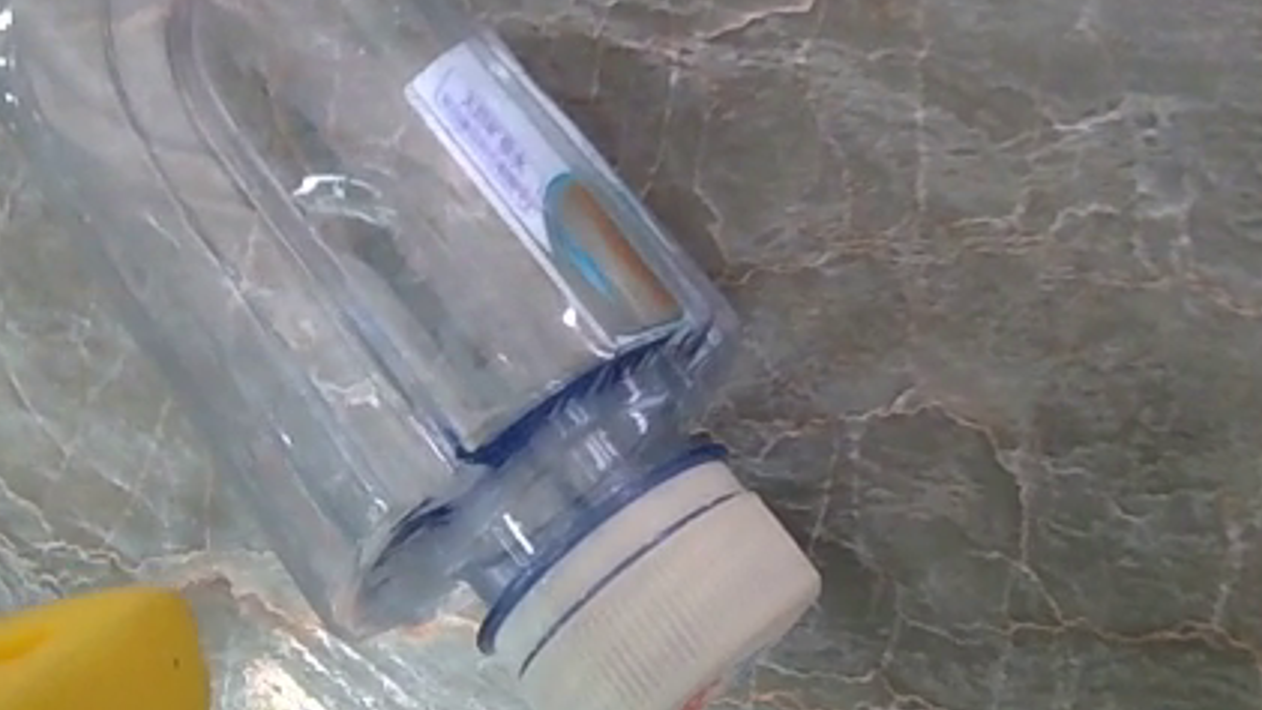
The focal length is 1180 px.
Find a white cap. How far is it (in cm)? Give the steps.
Position in the image: (684, 582)
Opposite edges: (579, 541), (718, 689)
Apparent size = sqrt((718 - 579)^2 + (689 - 541)^2) = 203 px
Actual size: about 2.0 cm
Depth = focal length * actual size / apparent size = 1180 * 2.0 / 203 = 11.6 cm
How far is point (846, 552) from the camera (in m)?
0.149
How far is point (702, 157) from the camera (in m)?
0.166
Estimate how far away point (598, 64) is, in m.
0.173
